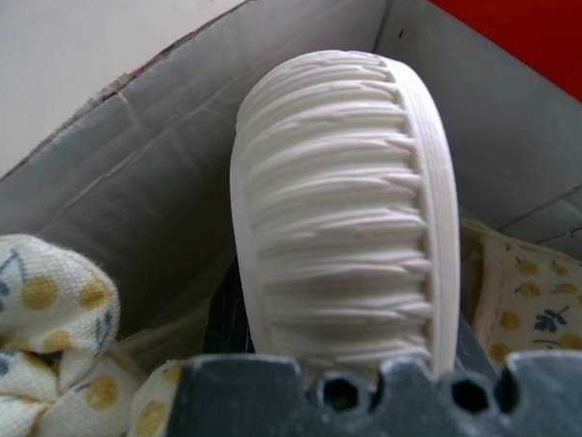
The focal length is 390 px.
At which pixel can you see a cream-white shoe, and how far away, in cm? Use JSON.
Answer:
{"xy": [343, 236], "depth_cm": 5.8}

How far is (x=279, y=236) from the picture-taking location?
63mm

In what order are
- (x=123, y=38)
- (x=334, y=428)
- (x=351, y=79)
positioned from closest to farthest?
(x=334, y=428) → (x=351, y=79) → (x=123, y=38)

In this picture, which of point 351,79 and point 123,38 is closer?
point 351,79

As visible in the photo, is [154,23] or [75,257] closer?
[75,257]

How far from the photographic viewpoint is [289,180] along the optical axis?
64 mm

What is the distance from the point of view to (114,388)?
0.217 ft

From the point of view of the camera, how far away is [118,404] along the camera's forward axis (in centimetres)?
6.5

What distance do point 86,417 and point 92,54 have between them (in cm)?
8.7

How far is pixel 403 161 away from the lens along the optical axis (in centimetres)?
6.2

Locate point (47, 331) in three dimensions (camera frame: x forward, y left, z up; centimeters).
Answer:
(6.1, 3.9, -1.8)

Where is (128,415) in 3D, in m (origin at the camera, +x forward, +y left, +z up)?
(0.065, 0.027, -0.033)

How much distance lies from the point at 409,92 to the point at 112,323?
0.213 ft

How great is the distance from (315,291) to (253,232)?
0.015 meters

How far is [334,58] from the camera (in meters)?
0.073

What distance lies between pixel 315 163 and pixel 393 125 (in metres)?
0.014

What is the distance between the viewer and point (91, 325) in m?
0.063

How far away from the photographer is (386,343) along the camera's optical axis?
2.38 inches
